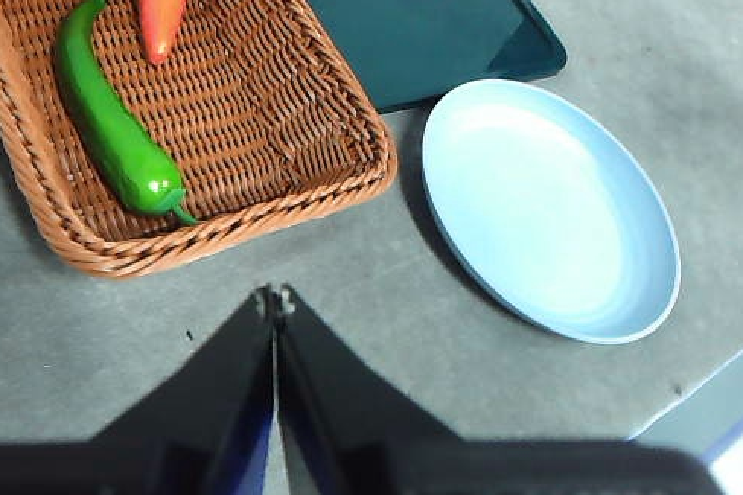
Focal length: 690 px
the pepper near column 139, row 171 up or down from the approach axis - down
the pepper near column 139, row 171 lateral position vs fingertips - 7cm left
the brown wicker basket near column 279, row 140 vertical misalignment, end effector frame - 6cm down
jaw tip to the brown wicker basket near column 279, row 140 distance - 29cm
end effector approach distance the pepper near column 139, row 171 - 21cm
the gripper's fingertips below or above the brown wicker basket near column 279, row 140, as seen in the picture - below
